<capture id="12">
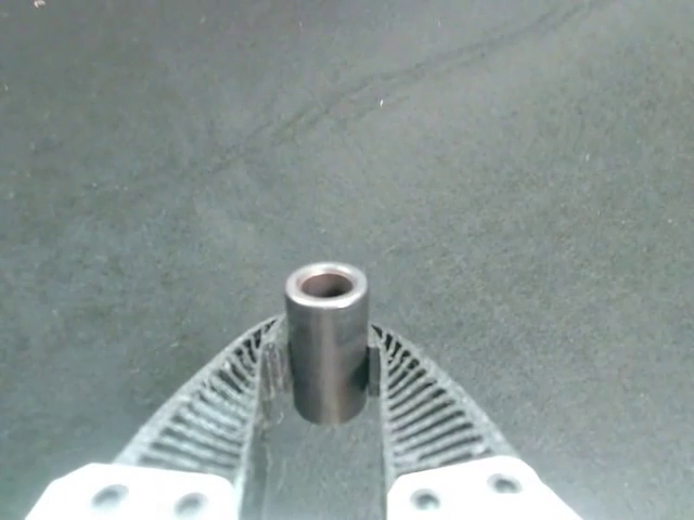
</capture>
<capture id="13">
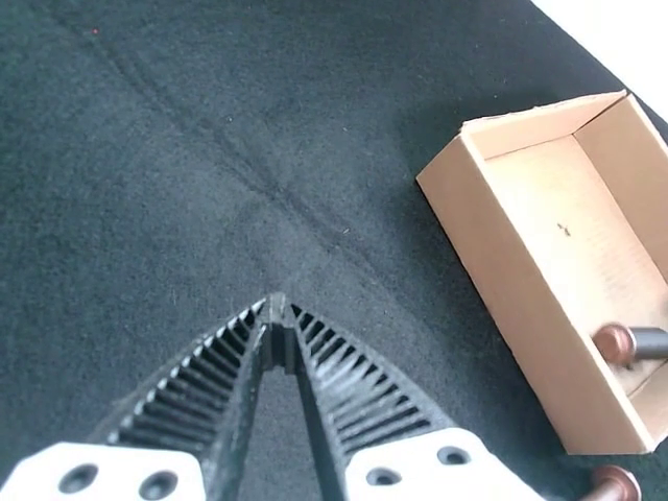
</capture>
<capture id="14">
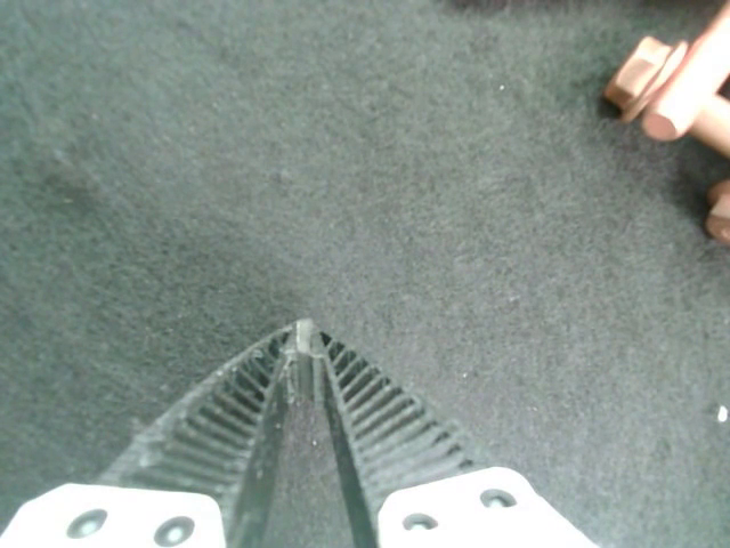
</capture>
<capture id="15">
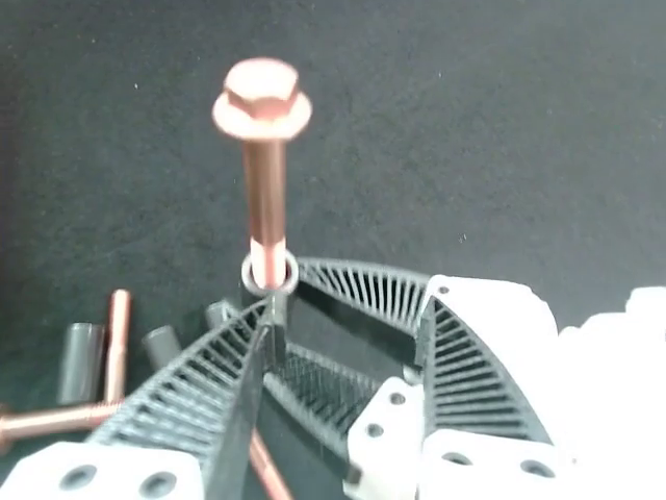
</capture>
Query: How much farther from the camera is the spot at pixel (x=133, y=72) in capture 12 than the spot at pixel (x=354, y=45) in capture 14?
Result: 12.6 cm.
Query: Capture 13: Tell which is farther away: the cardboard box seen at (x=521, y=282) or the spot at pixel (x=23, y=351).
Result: The cardboard box seen at (x=521, y=282).
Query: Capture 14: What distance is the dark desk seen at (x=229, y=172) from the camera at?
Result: 11.5 cm.
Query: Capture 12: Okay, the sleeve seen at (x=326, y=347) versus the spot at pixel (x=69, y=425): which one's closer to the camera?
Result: The sleeve seen at (x=326, y=347).
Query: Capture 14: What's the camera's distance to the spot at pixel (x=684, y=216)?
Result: 12.8 cm.
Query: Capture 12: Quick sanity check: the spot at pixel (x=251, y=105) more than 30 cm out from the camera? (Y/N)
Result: N.
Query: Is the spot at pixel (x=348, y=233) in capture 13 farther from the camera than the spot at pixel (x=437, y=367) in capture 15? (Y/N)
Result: Y.
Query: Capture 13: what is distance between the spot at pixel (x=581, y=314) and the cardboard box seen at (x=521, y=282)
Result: 6.6 cm.
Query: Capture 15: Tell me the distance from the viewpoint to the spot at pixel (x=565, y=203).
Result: 34.7 cm.
